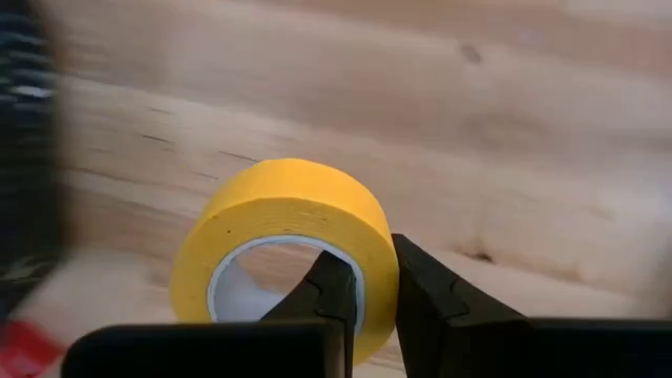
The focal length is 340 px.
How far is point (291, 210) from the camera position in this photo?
3.16 inches

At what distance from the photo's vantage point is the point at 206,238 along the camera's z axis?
0.083 metres

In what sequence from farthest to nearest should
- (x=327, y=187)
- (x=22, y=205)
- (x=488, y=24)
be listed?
(x=22, y=205) → (x=488, y=24) → (x=327, y=187)

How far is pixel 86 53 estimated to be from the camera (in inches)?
5.95

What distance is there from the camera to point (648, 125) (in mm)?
130

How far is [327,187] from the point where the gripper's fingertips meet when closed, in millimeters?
33

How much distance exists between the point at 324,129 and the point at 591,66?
10.5 centimetres

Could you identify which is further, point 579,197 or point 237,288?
point 579,197

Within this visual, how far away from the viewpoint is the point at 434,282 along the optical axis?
7.2 cm

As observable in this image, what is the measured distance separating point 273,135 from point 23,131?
0.330 ft

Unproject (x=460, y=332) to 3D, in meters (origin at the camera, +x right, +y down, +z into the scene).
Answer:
(0.019, 0.023, 0.054)

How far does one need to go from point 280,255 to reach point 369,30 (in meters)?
0.112

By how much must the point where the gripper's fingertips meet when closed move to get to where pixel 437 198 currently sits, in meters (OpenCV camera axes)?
(0.031, -0.014, 0.042)

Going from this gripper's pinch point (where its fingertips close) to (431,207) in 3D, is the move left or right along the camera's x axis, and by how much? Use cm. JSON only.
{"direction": "right", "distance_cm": 2.9}

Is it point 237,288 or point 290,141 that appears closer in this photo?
point 237,288

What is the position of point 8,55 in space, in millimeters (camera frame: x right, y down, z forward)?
(-124, -49, 124)

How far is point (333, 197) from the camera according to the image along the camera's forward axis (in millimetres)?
83

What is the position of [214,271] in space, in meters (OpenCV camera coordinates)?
(-0.033, 0.021, 0.087)

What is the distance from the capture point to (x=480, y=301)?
0.209 feet

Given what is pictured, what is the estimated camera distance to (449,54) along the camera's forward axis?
131 mm

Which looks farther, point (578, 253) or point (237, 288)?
point (578, 253)

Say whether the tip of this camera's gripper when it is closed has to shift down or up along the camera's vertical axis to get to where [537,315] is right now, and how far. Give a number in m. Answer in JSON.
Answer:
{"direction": "down", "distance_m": 0.044}

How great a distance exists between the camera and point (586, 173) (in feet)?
0.458

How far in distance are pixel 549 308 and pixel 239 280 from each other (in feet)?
0.482

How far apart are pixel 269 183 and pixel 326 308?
3.7cm

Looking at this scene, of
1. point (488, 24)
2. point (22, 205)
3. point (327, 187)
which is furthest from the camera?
point (22, 205)

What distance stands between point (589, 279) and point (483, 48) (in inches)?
4.58
